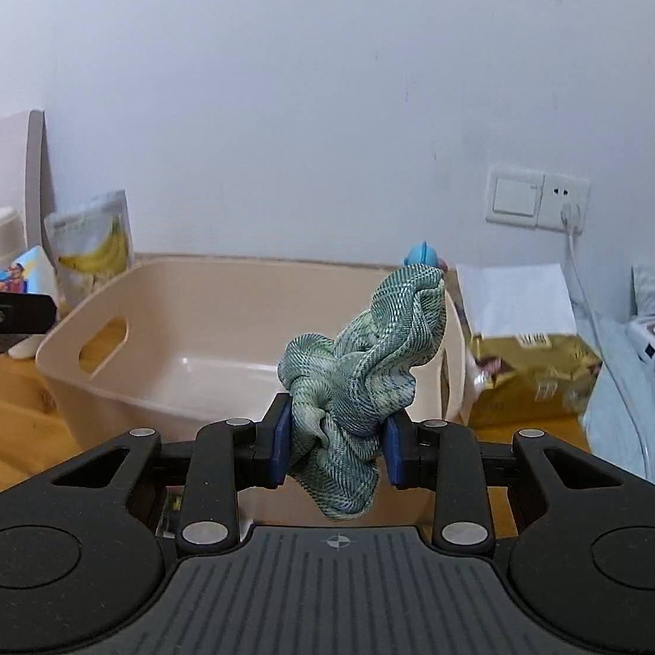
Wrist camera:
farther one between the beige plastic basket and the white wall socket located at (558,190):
white wall socket
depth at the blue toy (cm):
57.9
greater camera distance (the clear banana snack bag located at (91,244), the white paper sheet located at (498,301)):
clear banana snack bag
